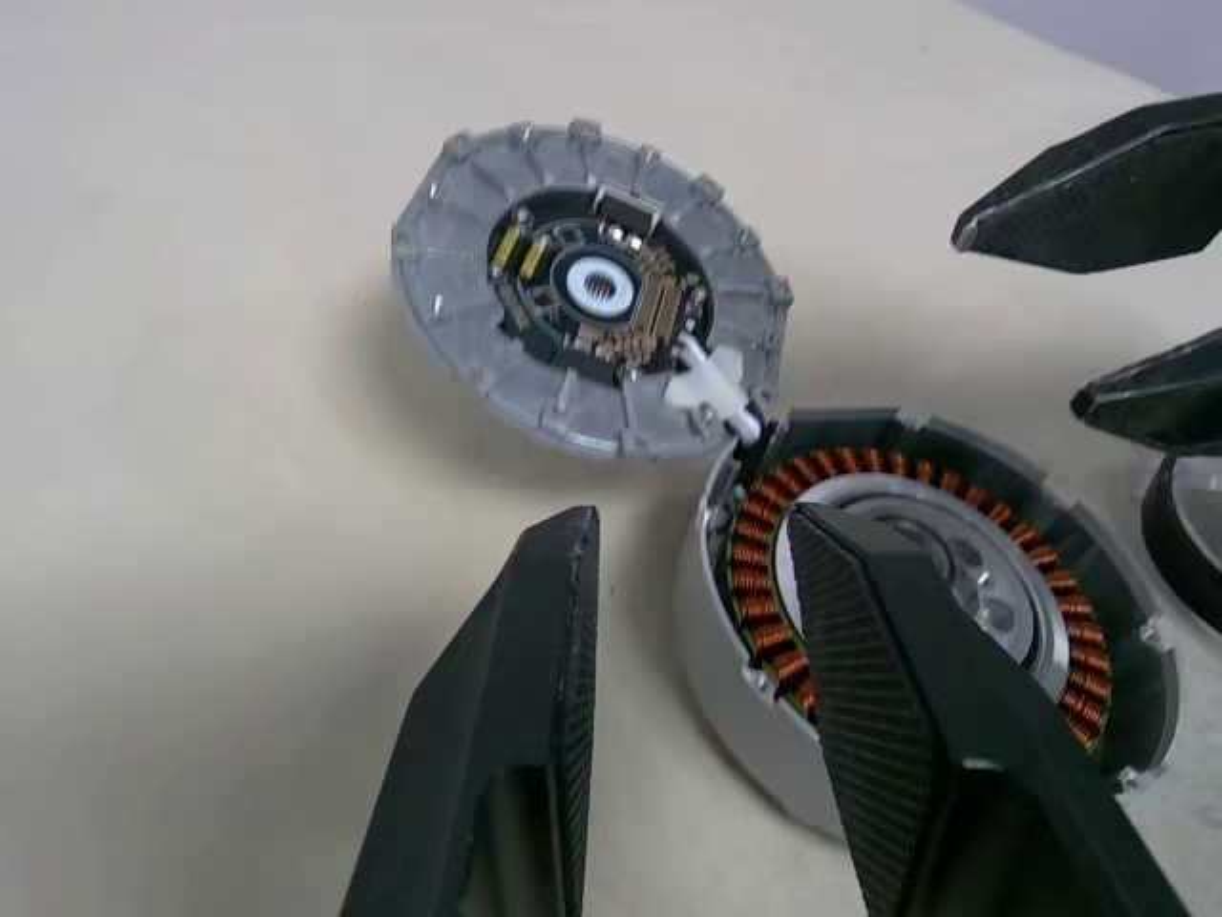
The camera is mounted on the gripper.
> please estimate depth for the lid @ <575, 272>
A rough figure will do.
Approximately 7 inches.
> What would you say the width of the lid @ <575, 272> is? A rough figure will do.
Approximately 3 inches.
